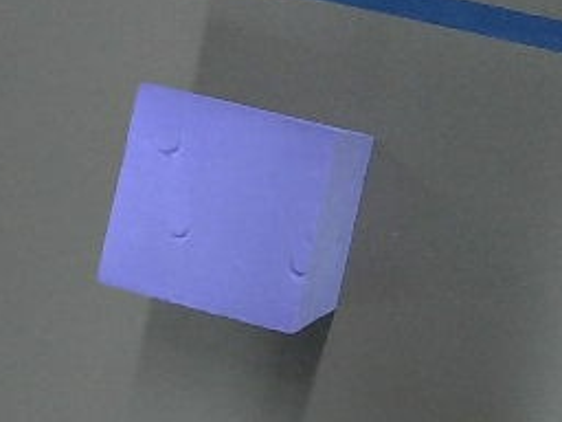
Q: Can I get the width of the purple block?
1. 2 centimeters 2. 7 centimeters 3. 3 centimeters
A: 2. 7 centimeters
